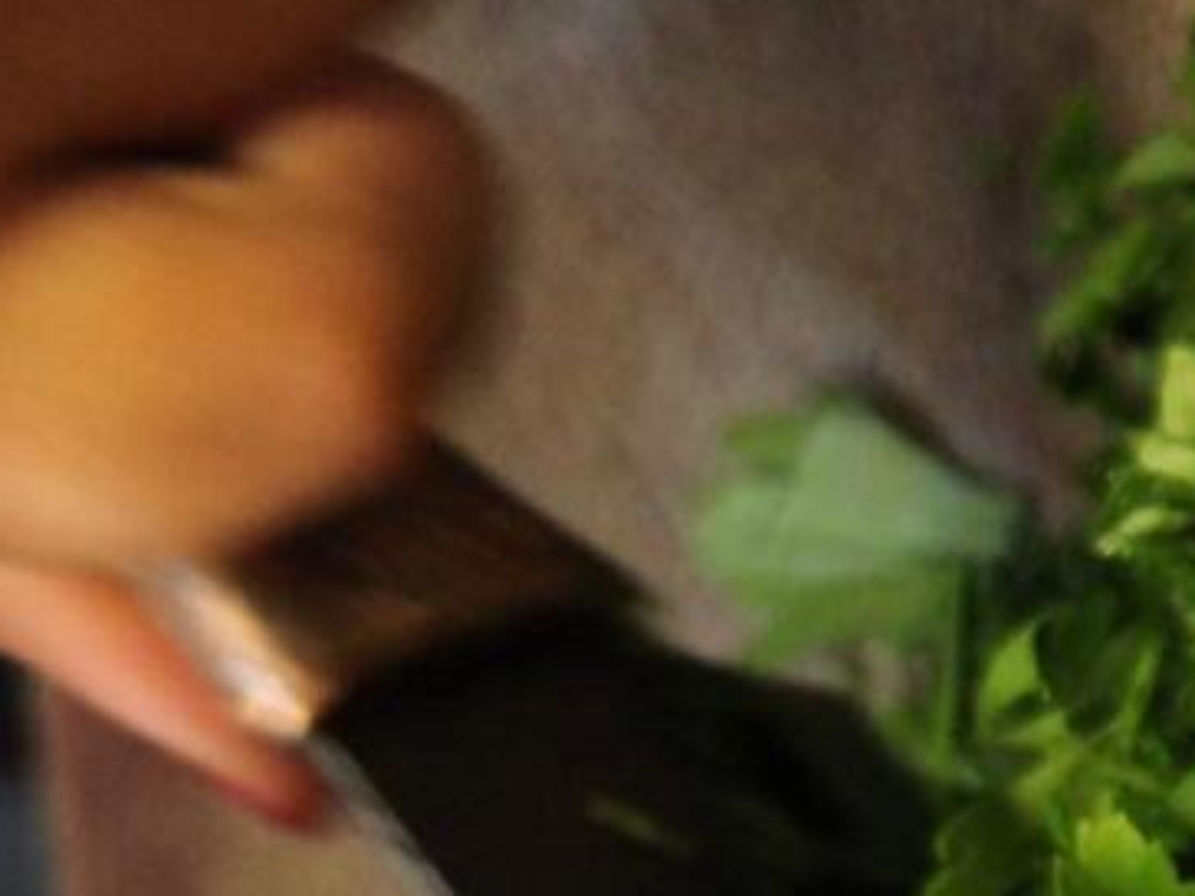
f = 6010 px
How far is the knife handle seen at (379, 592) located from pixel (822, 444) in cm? 8.5 centimeters.
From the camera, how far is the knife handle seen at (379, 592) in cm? 38.3 centimeters.
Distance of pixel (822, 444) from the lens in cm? 45.8 centimeters.
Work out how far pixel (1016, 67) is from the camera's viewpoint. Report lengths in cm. 44.3 centimeters.
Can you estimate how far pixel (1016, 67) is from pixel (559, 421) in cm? 6.6 centimeters.
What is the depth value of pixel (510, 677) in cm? 39.1 centimeters.
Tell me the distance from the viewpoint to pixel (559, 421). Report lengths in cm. 49.8 centimeters.
